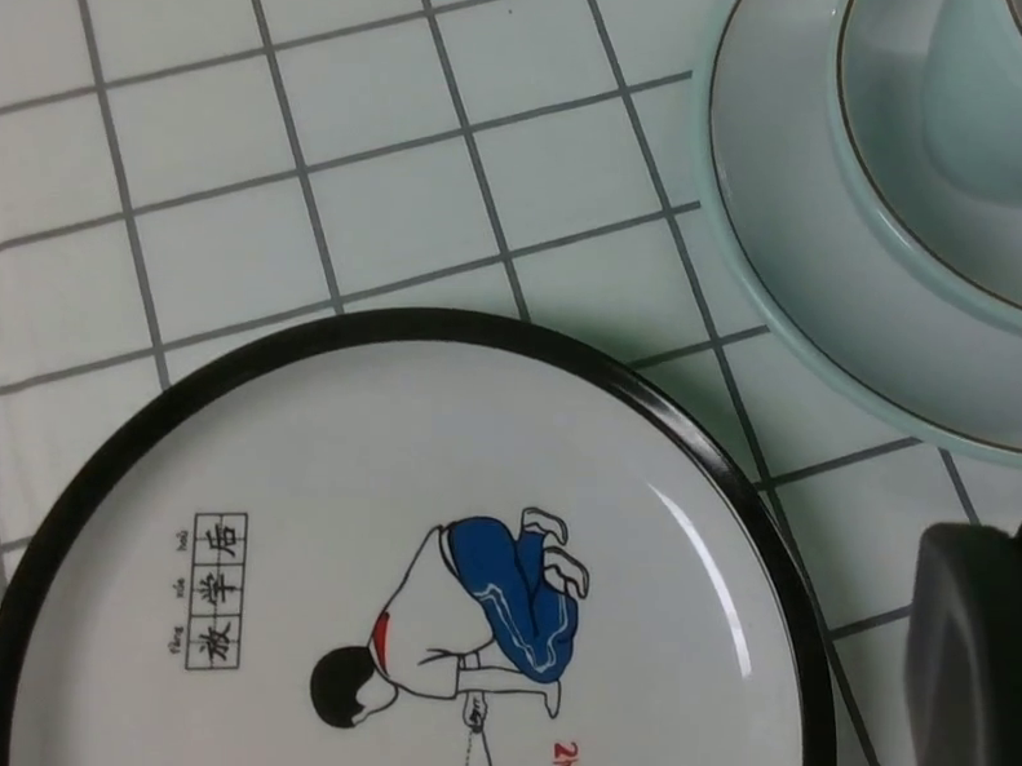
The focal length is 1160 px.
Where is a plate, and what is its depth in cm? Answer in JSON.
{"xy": [408, 550], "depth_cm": 28.5}
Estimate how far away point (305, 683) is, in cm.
27.4
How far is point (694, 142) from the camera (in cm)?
31.2
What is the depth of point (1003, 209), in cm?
31.6
